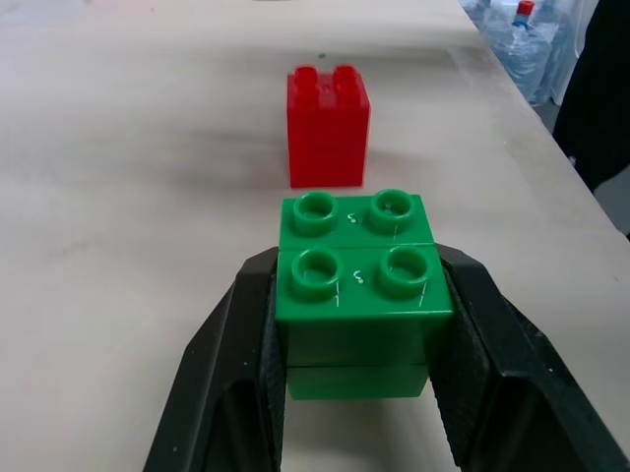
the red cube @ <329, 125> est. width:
0.030 m.
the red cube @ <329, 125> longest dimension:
0.047 m.
